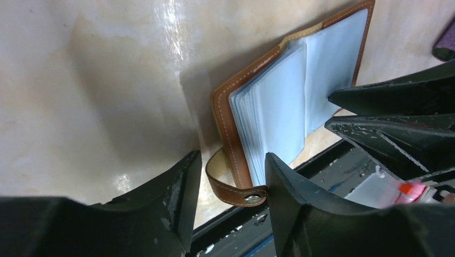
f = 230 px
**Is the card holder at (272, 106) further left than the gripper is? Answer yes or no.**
no

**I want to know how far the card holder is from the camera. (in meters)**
0.148

